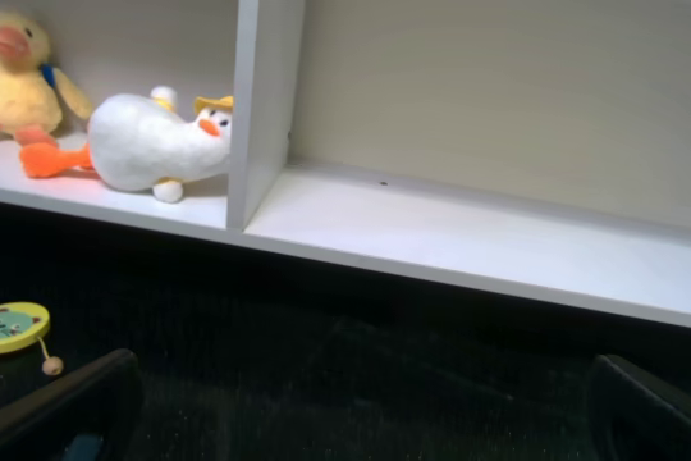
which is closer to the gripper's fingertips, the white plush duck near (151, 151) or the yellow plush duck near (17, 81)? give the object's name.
The white plush duck.
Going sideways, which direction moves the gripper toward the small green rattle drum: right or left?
Left.
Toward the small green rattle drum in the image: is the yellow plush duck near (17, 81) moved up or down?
Down.
